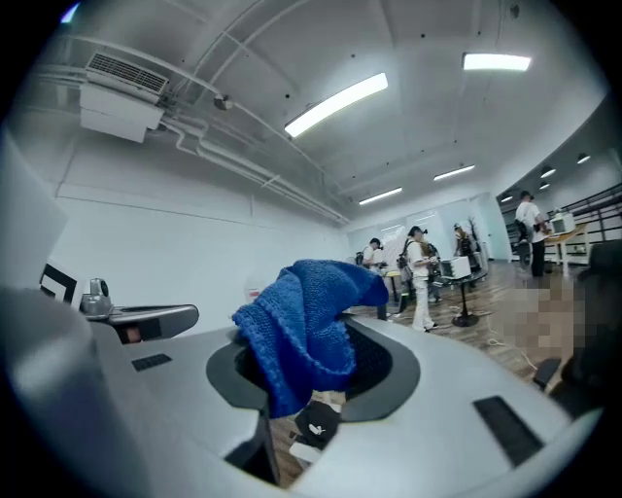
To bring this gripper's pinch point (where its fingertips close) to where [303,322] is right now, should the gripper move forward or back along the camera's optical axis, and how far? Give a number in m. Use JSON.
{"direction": "back", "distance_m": 0.021}

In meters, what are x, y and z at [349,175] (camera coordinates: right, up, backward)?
(1.085, 2.075, -4.159)

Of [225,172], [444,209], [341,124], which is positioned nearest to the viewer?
[225,172]

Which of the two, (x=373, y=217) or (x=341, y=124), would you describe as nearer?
(x=341, y=124)

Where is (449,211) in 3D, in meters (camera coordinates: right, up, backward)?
(4.396, 1.054, -3.705)

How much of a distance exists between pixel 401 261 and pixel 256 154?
3080 millimetres

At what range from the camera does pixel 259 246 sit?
237.2cm

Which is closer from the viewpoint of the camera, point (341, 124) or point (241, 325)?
point (241, 325)

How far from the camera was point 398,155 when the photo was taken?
3.299 m

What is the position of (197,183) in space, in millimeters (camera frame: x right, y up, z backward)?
(-1621, 852, -1668)

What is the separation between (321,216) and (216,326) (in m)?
4.009

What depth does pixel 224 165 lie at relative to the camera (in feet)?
5.438

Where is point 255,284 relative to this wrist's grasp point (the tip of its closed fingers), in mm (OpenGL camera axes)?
(-783, -494, -1774)

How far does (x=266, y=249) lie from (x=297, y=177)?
192.6 cm

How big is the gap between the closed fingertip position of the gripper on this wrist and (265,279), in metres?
2.095

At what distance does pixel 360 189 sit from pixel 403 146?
1974 millimetres

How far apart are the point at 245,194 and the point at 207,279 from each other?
61.48 inches

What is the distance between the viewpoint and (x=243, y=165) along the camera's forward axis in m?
1.859

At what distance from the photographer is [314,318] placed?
89mm

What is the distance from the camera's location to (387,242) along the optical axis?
4694 mm

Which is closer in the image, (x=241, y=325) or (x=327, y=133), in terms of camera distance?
(x=241, y=325)

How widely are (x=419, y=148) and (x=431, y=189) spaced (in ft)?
5.624

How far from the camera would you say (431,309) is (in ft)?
7.503

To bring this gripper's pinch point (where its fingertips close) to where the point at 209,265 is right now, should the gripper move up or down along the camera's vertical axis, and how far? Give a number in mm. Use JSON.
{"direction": "down", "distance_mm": 206}

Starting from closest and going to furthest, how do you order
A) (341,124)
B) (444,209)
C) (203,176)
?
1. (203,176)
2. (341,124)
3. (444,209)

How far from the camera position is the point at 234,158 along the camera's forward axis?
1607 mm

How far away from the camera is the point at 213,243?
1.708m
